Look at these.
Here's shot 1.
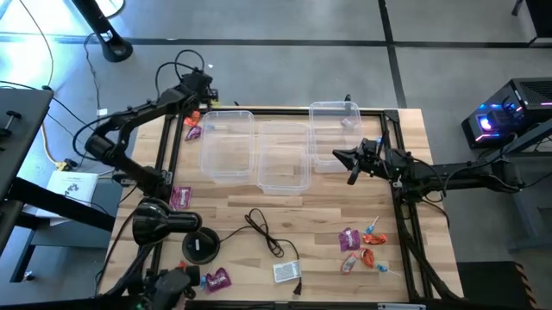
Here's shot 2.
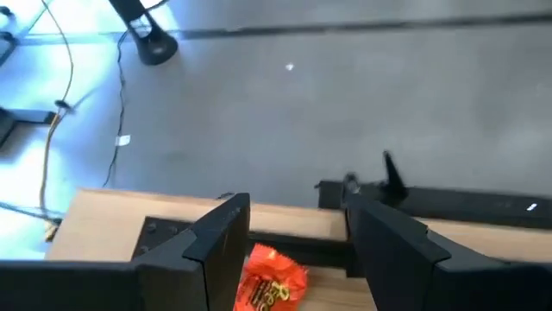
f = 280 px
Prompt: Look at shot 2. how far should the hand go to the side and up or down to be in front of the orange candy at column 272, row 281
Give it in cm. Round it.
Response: 2 centimeters left, 12 centimeters down

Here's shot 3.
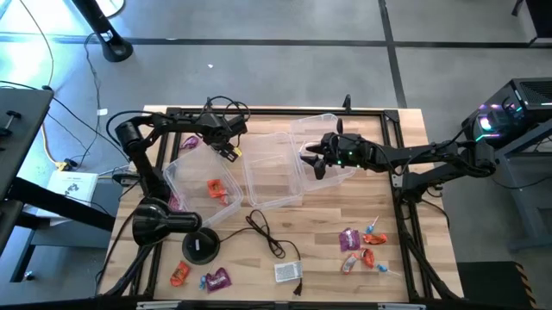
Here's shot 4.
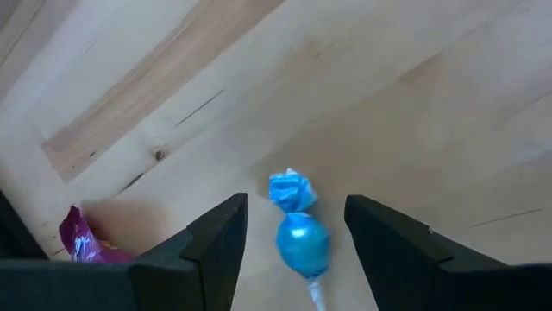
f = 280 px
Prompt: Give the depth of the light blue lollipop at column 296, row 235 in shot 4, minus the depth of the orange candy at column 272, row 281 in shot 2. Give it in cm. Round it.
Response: -12 centimeters

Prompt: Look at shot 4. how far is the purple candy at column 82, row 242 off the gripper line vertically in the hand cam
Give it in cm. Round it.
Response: 3 centimeters down

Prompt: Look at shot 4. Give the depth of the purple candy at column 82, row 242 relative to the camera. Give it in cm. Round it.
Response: 14 centimeters

